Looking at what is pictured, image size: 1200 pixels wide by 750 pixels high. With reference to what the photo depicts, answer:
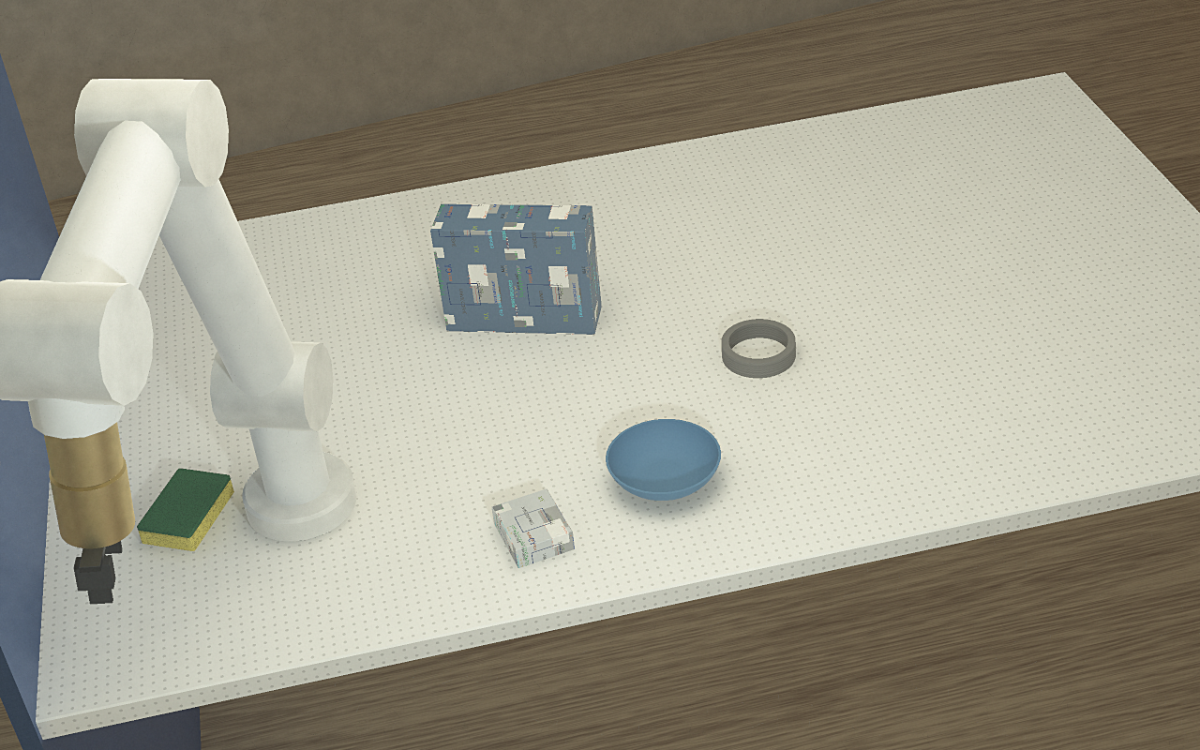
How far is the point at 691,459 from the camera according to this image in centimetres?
204.4

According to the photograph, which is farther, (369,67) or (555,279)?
(369,67)

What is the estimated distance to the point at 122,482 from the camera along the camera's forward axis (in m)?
1.476

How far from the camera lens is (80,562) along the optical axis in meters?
1.471

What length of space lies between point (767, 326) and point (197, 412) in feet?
2.434

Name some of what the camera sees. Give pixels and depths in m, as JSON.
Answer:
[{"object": "bowl", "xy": [663, 458], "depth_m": 2.053}]

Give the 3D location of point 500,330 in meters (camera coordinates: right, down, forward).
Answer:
(-0.133, -0.059, 2.287)

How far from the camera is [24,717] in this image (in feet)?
5.846

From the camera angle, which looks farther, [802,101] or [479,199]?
[802,101]

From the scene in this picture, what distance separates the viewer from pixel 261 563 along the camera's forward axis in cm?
196.8

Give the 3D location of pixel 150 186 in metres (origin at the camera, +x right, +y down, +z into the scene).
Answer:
(-0.396, -0.166, 1.513)

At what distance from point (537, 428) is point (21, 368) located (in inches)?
33.38

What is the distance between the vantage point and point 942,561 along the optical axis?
3163 millimetres

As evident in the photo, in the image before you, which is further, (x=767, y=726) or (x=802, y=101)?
(x=802, y=101)

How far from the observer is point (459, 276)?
224.1cm

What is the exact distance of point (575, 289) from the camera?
2227mm

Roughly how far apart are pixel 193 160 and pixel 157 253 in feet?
3.240

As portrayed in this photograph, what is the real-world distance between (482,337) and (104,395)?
942 millimetres
